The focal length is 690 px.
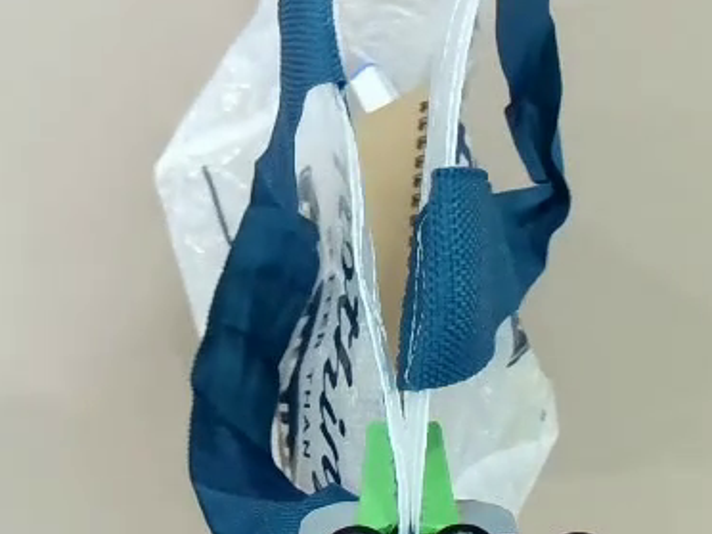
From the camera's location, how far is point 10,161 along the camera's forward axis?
48.7cm

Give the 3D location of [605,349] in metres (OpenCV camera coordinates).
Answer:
(0.180, 0.059, 0.477)

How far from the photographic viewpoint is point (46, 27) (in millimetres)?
481

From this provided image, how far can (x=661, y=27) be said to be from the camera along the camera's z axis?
46.4 cm

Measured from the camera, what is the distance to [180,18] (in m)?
0.477

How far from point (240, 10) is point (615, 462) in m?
0.434

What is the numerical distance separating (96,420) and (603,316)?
1.265 ft

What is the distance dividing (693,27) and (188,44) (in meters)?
0.376

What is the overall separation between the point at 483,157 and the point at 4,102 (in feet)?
1.204

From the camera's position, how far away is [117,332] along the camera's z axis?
0.491 metres

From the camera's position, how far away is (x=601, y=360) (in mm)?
478

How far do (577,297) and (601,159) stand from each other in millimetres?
101

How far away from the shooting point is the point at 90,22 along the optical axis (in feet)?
1.573

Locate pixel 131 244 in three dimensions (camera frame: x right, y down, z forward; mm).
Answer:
(-164, -18, 487)

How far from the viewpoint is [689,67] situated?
465 millimetres

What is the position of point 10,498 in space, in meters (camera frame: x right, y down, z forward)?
(-0.290, 0.185, 0.503)

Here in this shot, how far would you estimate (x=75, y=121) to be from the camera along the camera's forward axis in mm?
484

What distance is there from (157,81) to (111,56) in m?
0.044
